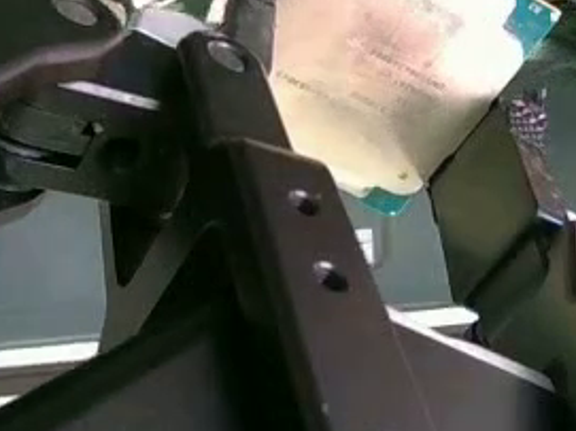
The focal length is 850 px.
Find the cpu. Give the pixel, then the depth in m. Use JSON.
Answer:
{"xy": [381, 66], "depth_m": 0.143}

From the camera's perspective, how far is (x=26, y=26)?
94 mm

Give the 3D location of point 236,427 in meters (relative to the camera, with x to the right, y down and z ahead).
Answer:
(-0.004, 0.017, 0.070)

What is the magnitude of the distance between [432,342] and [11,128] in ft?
0.176

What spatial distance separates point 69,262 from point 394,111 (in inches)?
6.68

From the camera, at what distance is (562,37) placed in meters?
0.336

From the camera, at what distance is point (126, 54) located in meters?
0.109

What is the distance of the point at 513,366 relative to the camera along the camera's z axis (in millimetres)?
94

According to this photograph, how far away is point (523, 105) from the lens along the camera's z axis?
149 mm

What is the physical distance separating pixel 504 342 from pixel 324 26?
0.058m

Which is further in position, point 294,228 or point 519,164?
point 519,164

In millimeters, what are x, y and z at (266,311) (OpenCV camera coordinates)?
(-2, 8, 74)

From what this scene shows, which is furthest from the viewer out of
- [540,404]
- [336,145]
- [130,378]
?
[336,145]

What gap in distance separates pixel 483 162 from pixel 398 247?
0.121m

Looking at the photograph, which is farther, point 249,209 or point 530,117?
point 530,117

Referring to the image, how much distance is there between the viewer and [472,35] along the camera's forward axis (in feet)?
0.454

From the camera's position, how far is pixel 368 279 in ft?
0.268

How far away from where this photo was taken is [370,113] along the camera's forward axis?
0.149 metres
